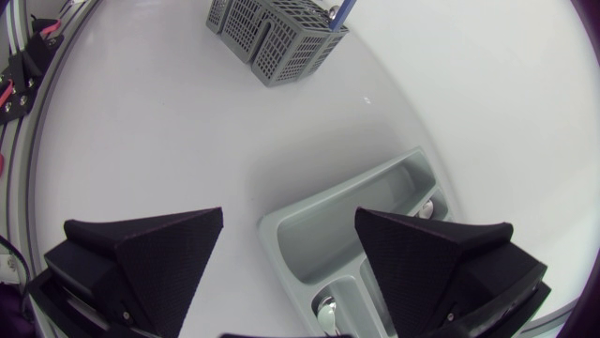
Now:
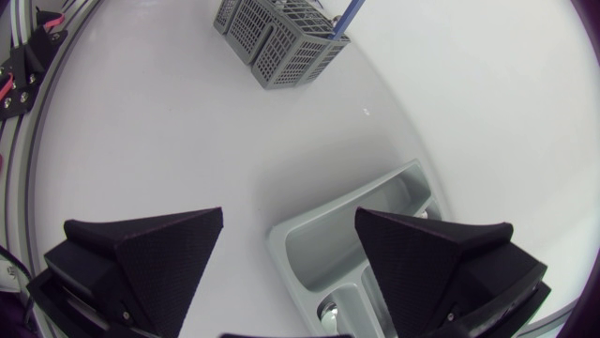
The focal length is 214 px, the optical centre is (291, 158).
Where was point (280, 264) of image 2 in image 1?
[271, 255]
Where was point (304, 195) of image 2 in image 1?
[300, 185]
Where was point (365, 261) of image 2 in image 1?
[363, 254]
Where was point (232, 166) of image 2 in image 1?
[225, 157]
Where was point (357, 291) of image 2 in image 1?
[356, 284]
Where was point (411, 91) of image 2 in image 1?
[413, 78]
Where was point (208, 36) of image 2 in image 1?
[202, 35]
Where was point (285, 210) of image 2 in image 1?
[280, 200]
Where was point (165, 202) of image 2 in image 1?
[157, 194]
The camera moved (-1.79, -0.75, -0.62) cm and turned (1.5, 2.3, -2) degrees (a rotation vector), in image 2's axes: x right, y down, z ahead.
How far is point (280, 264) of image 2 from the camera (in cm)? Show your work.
In image 1: (271, 255)
Lens distortion: too large to triangulate
Depth ~ 18.2 cm
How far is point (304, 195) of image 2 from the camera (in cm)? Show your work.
In image 1: (300, 185)
Lens distortion: small
Without the rotation = (300, 185) rotated by (-1.5, -2.3, 2) degrees = (290, 191)
Parallax in x = 290 - 304 = -14 px
Pixels from centre = 290 - 291 = -1 px
Depth = (focal length * move right - pixels from centre * move ahead) / parallax = (214 * (-1.79) - (-1) * (-0.62)) / (-14) = (-383.06 - 0.62) / (-14) = -383.68 / (-14) = 27.4 cm
